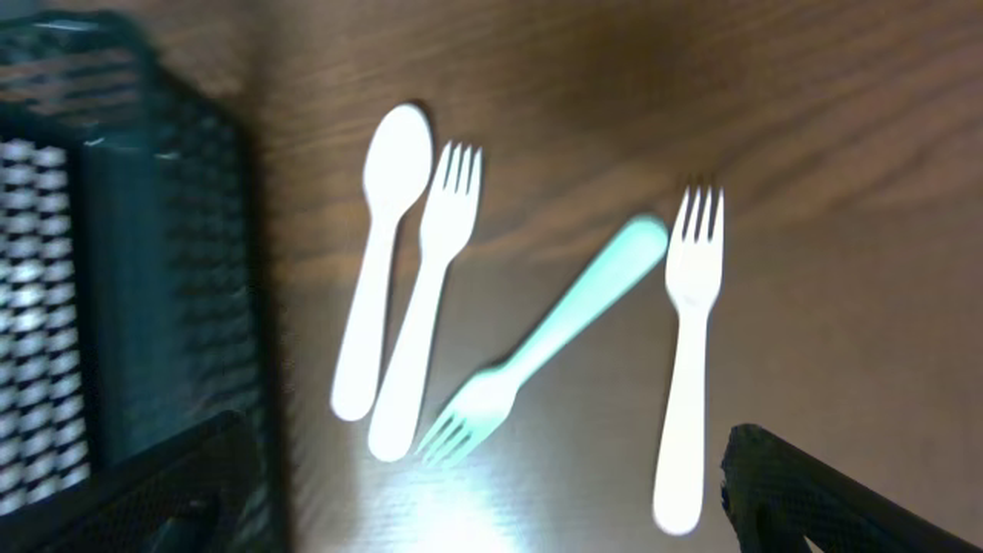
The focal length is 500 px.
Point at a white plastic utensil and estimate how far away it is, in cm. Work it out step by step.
Pixel: (401, 148)
Edges: (342, 417), (411, 104)
Size in pixels = √((411 − 342)² + (417 − 104)²) = 321 px
Physical size ≈ 16.8 cm
Depth = focal length × physical size / size in pixels = 500 × 16.8 / 321 = 26.2 cm
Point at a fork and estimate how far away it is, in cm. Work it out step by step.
Pixel: (455, 189)
Edges: (382, 460), (469, 146)
Size in pixels = √((469 − 382)² + (460 − 146)²) = 326 px
Physical size ≈ 17.0 cm
Depth = focal length × physical size / size in pixels = 500 × 17.0 / 326 = 26.1 cm
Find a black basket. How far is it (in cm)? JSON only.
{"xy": [175, 355], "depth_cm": 18.9}
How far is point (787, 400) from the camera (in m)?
0.235
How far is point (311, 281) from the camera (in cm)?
26.8
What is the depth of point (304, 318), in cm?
26.8
